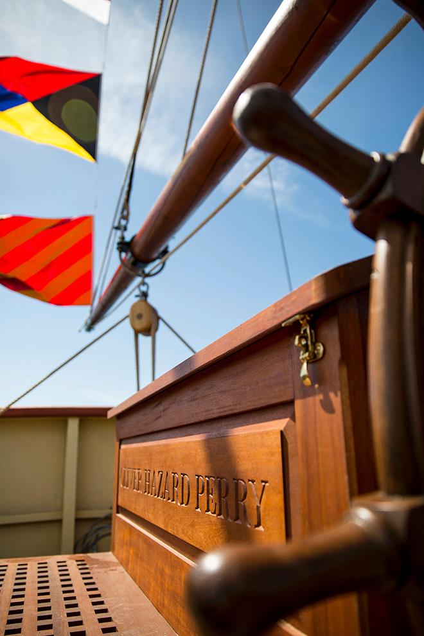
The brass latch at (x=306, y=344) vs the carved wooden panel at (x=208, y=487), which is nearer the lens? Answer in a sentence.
Measured from the camera, the closer of the brass latch at (x=306, y=344) and the carved wooden panel at (x=208, y=487) is the brass latch.
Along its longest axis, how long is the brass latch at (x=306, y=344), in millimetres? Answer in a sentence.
From one end to the other, the brass latch at (x=306, y=344) is roughly 90 mm.
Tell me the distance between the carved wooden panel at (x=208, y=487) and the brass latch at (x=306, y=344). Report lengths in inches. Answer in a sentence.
The distance separating the carved wooden panel at (x=208, y=487) and the brass latch at (x=306, y=344) is roughly 15.2 in.
